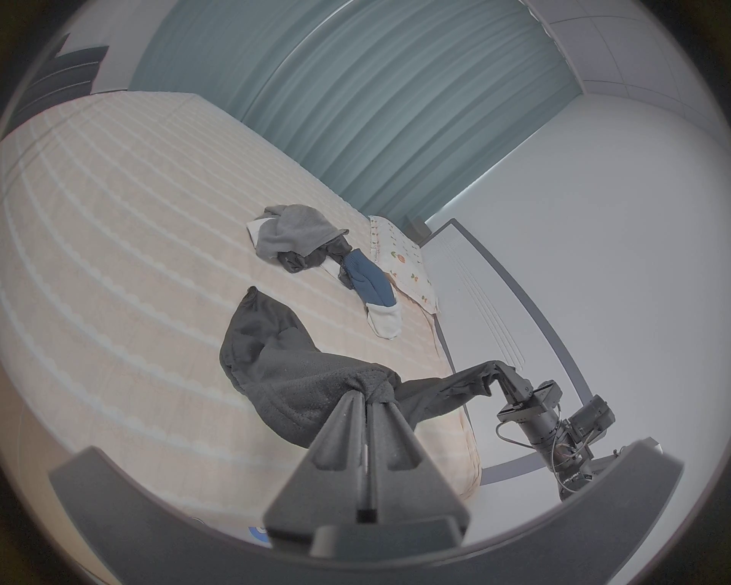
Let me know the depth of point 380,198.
Point 380,198 sits about 157.1 cm away.
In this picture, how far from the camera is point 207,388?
I'd say 21.1 cm.
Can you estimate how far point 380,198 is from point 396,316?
Just about 132.1 cm.
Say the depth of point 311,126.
Depth: 113.6 cm.
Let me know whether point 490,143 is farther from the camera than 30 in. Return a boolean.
True
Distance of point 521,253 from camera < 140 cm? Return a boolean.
True
